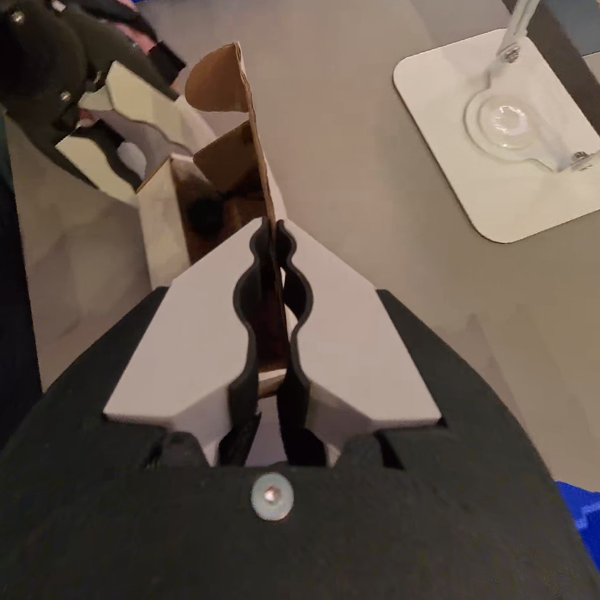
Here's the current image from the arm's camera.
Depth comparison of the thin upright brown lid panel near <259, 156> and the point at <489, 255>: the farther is the point at <489, 255>.
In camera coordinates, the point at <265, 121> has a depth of 0.34 m.
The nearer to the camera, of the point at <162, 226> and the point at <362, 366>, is the point at <362, 366>.
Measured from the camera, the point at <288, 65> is 0.35 m away.
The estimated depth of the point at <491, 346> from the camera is 0.33 m.
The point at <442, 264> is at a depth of 0.34 m.
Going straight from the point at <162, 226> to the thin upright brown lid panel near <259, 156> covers 0.11 m.
